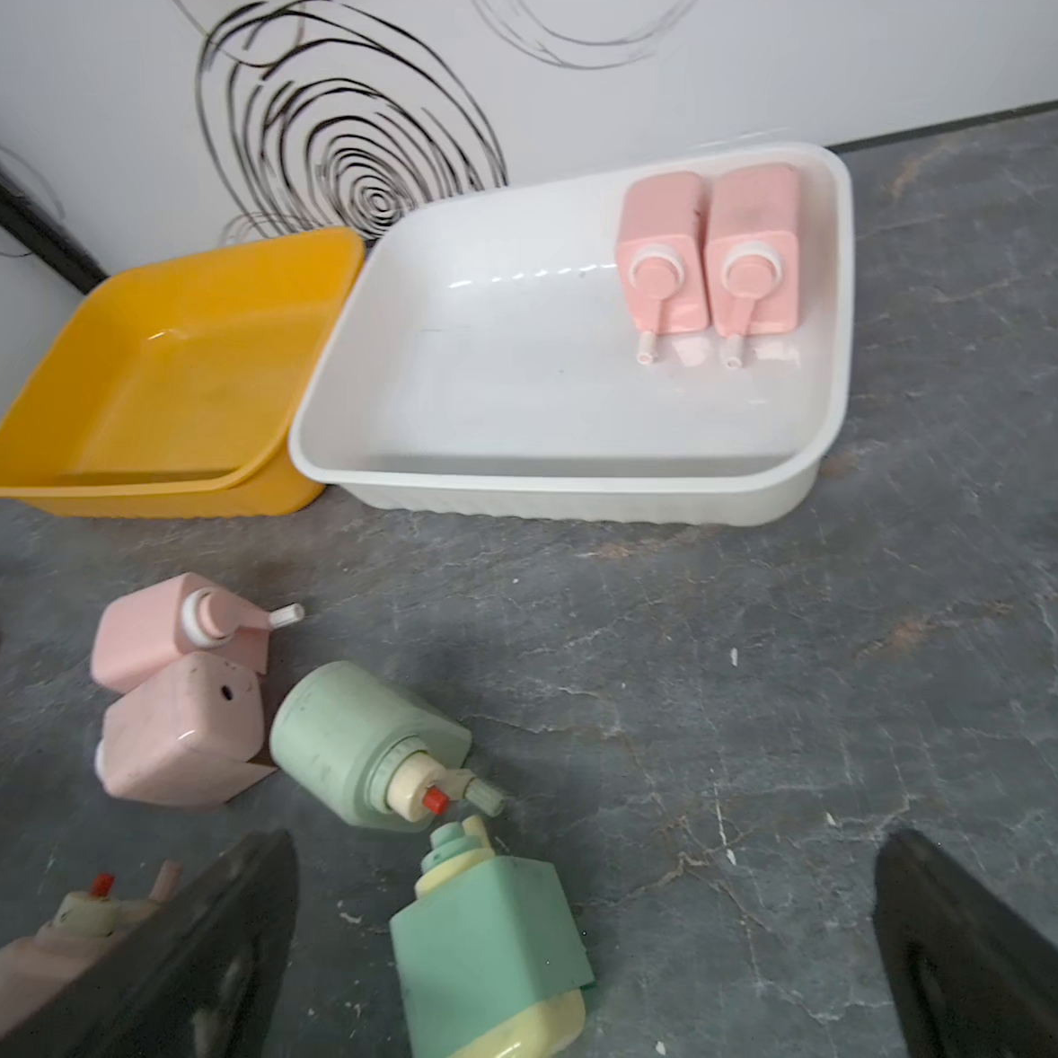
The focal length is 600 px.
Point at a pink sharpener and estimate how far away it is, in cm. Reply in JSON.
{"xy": [663, 202], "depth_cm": 38.5}
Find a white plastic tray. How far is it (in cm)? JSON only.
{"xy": [483, 401], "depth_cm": 46.6}
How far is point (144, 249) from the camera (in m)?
0.744
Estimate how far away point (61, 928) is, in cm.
29.0
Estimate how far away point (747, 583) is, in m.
0.340
